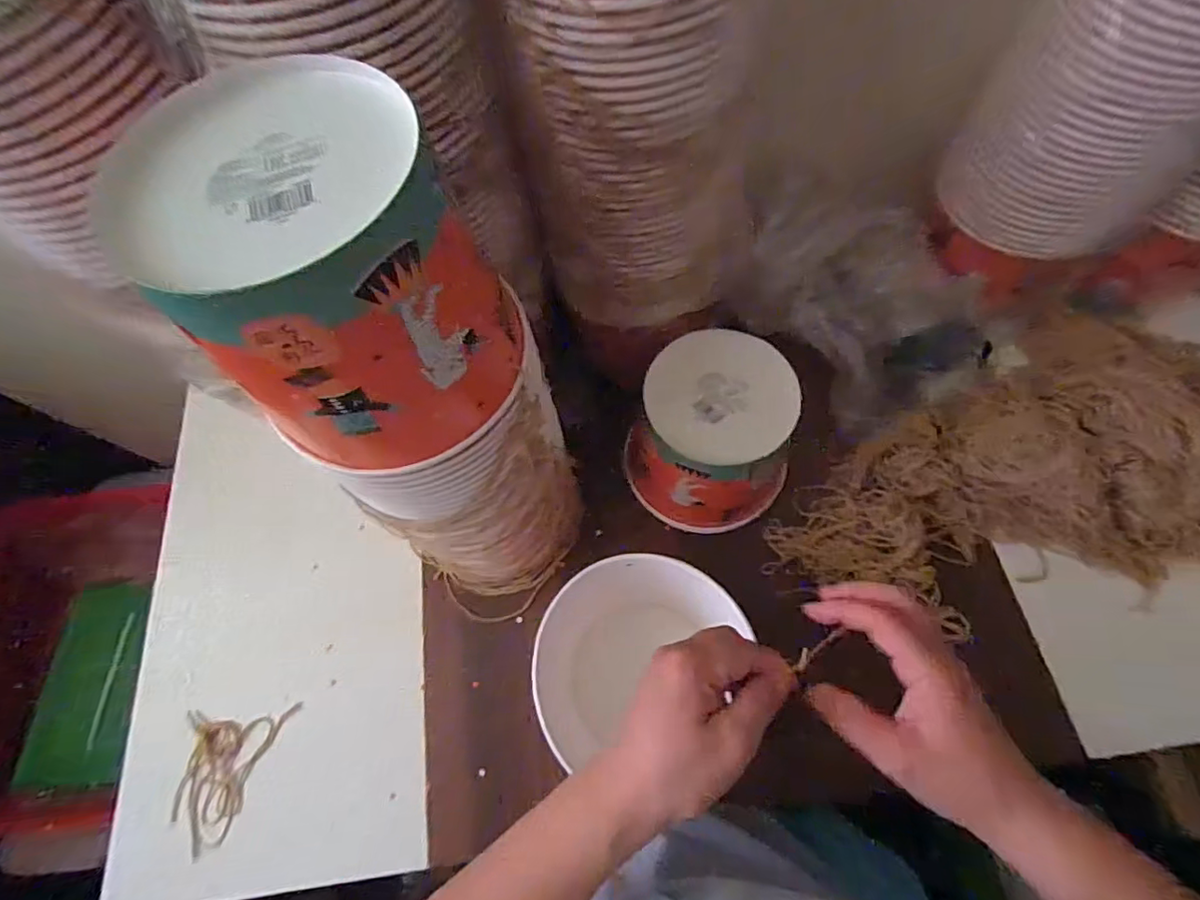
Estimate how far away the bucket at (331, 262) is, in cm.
27.1
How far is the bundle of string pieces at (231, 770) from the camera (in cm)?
49.1
